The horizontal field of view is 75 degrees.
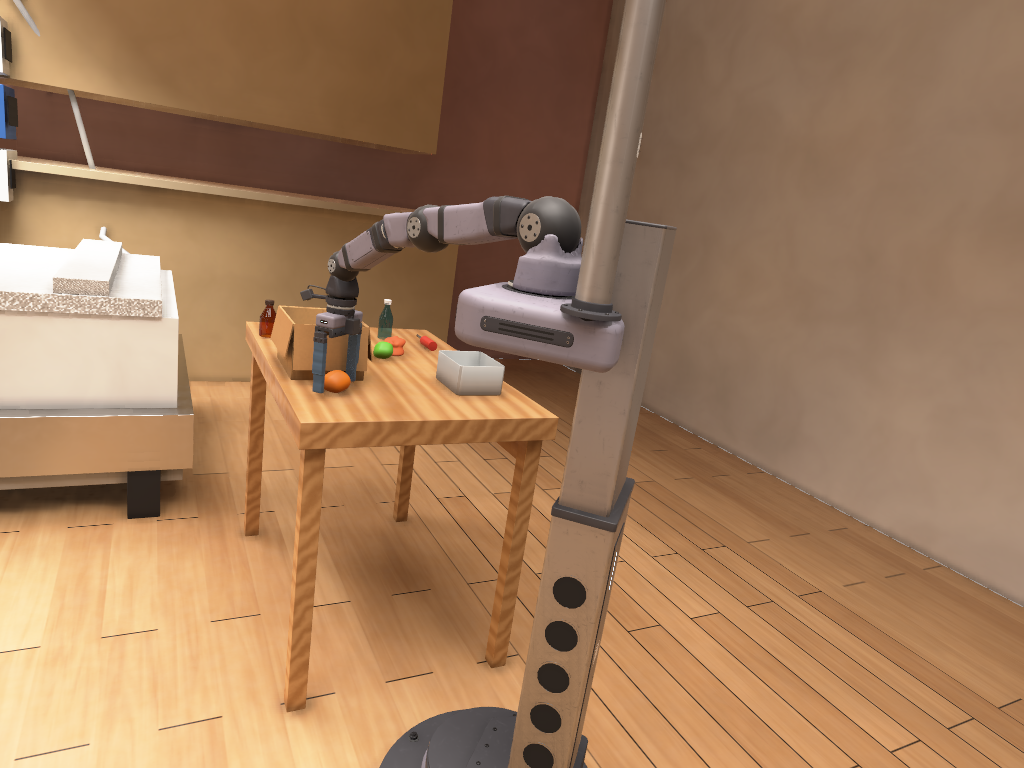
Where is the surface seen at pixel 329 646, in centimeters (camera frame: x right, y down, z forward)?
(-49.9, 71.7, 183.8)

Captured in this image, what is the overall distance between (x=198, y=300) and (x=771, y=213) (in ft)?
10.541

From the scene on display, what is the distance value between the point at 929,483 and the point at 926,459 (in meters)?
0.105

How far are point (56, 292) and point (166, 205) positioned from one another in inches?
63.96

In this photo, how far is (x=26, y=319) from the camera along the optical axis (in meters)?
2.070

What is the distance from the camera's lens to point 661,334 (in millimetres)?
4538

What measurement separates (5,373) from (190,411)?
534mm

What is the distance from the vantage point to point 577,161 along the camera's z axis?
5300 mm

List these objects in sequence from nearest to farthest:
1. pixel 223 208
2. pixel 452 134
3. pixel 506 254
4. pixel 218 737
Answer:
pixel 218 737
pixel 223 208
pixel 452 134
pixel 506 254

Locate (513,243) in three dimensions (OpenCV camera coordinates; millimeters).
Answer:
(12, -1098, 5259)

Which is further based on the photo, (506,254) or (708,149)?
(506,254)

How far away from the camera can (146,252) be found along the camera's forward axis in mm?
3541

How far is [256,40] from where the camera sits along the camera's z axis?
3526 mm

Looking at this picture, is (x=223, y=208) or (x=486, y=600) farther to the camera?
(x=223, y=208)

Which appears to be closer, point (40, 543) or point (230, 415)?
point (40, 543)

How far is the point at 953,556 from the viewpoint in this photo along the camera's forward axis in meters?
2.878

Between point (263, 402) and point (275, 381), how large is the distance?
0.609 meters

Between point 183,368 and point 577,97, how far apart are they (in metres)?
3.676

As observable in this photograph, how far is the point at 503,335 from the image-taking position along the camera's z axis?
1000 mm

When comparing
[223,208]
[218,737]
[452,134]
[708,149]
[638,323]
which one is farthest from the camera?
[452,134]

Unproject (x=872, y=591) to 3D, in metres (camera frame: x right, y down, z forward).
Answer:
(1.388, 0.799, 2.590)

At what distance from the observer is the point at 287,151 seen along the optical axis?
14.246 ft

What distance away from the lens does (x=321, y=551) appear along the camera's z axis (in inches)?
90.40
